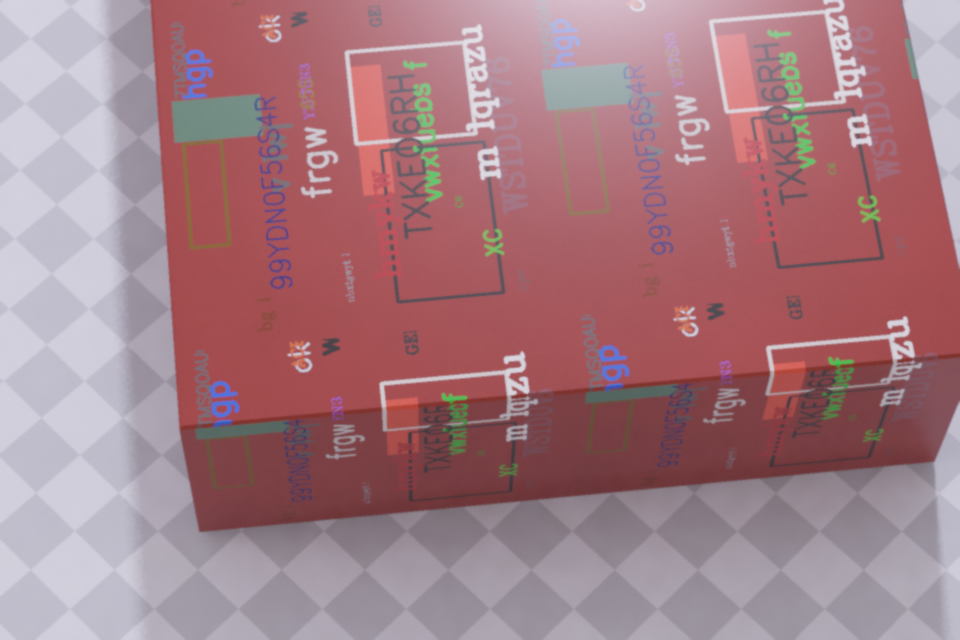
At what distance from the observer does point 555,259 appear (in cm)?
68.5

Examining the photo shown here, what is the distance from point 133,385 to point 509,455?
111 mm

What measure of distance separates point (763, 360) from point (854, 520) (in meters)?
0.075

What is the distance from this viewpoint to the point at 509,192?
2.274ft

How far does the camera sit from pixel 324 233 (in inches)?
27.04

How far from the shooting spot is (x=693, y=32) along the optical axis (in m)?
0.715

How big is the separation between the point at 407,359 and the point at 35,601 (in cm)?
12.3

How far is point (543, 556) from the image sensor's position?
0.720 metres

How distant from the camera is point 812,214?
69.2cm

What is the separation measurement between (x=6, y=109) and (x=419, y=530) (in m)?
0.174

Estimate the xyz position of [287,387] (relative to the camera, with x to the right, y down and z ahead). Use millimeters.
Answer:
(-47, 16, 668)

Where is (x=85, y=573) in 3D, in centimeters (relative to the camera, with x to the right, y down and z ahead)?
(-10.3, 6.6, 71.6)

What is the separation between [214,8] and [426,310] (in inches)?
4.10

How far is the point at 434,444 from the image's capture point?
0.687 metres

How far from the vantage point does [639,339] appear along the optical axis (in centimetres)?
67.5

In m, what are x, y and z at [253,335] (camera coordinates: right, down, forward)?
(-0.056, 0.004, 0.674)

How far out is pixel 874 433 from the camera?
71.2 cm

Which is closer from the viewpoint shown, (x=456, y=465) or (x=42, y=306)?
(x=456, y=465)

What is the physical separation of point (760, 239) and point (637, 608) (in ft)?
0.338

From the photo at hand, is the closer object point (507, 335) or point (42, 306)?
point (507, 335)
